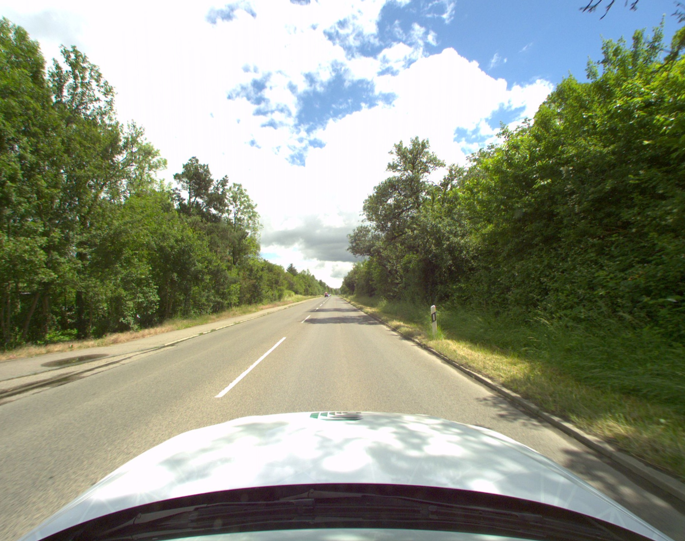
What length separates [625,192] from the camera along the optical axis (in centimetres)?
889

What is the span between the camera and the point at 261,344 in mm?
9673

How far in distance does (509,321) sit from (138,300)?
56.4 ft

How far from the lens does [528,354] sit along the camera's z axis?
7.44 m

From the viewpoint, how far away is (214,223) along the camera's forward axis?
921 inches

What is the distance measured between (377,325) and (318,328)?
112 inches

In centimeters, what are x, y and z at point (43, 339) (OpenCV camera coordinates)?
(-1189, 271, 1193)

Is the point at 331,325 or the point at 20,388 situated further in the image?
the point at 331,325

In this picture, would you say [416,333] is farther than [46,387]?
Yes

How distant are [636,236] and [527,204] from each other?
3.27 metres

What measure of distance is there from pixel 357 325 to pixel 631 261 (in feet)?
31.9

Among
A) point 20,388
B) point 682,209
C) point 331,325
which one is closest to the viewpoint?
point 20,388

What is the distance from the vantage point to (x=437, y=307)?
654 inches

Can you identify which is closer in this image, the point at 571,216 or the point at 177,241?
the point at 571,216

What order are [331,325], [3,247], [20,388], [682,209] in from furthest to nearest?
[331,325], [3,247], [682,209], [20,388]

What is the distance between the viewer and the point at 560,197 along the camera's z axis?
975 centimetres

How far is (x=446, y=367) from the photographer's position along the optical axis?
6.43m

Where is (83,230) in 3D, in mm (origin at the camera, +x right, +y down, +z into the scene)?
(-10189, -1519, 12163)

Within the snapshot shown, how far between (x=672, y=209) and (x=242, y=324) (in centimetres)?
1795

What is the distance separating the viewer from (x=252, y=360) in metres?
7.17

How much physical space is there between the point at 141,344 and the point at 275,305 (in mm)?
31578

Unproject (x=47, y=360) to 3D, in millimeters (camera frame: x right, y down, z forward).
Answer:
(-8380, 2511, 8480)

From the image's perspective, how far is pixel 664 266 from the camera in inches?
262
